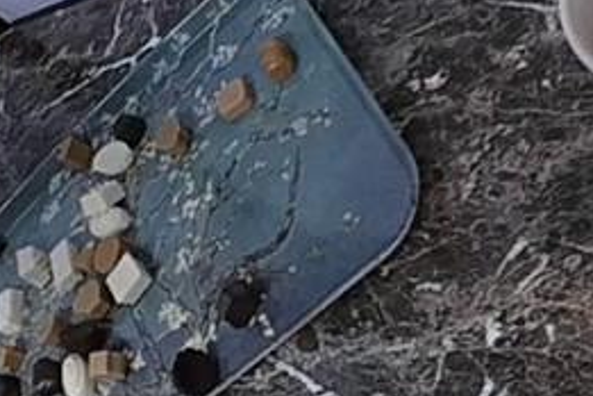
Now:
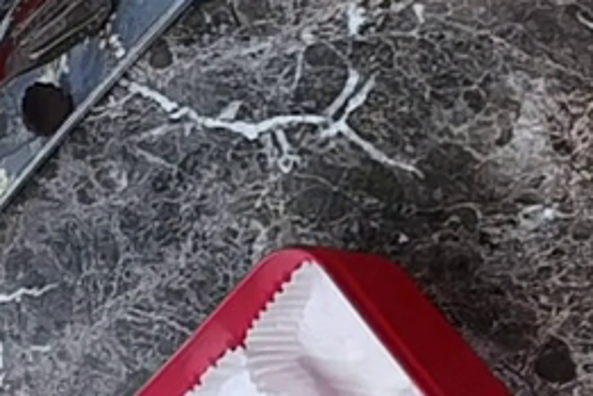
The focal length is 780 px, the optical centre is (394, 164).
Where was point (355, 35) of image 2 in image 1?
[492, 347]
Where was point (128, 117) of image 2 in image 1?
[273, 391]
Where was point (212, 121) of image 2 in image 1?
out of view
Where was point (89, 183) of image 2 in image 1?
out of view
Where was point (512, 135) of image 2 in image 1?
out of view
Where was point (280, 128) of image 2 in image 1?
out of view
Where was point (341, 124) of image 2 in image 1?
out of view
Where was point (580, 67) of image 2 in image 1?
out of view
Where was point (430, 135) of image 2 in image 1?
out of view
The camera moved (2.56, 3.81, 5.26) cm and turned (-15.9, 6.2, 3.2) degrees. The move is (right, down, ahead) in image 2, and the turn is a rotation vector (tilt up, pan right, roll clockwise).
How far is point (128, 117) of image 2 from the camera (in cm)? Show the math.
In image 1: (273, 391)
Lens distortion: too large to triangulate
Depth ≈ 39.2 cm
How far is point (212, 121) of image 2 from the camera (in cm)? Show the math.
In image 1: out of view, so can't triangulate
Depth ≈ 36.6 cm
